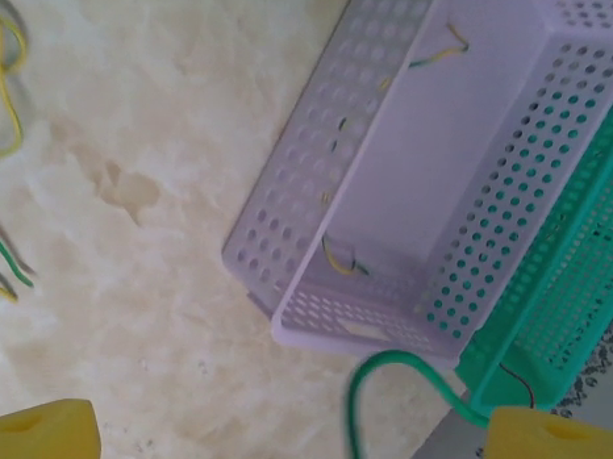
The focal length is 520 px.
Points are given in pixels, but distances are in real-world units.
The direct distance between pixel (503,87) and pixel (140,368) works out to 0.397m.
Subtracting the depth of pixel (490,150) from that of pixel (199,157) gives -0.188m.
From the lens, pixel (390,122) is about 0.409m away.
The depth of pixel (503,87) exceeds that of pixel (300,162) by 0.160m.
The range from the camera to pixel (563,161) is 0.462m.
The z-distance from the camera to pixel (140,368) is 0.356m.
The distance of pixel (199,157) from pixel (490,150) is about 0.309m.
